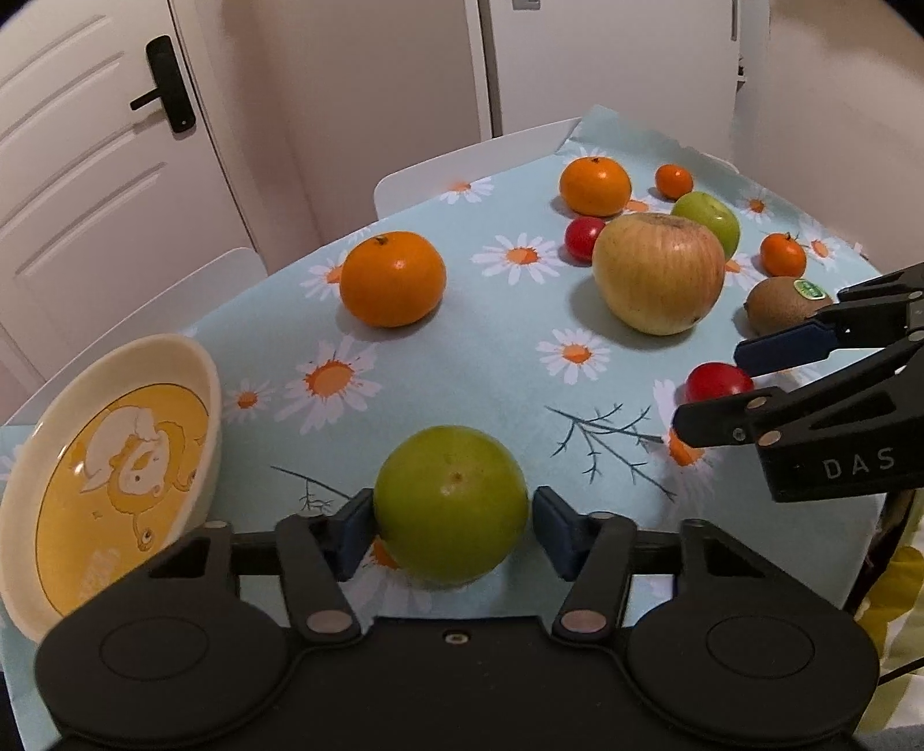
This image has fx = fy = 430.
**Question:** Is the horizontal gap from the cream bowl near (116, 468) to the right edge bigger than half the image width? Return JSON.
**Answer:** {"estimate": "yes"}

**Question:** Assuming they are the same real size, which would fill more of this camera's frame, the small red fruit near (582, 233) or the green apple near (450, 504)? Return JSON.
**Answer:** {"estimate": "the green apple"}

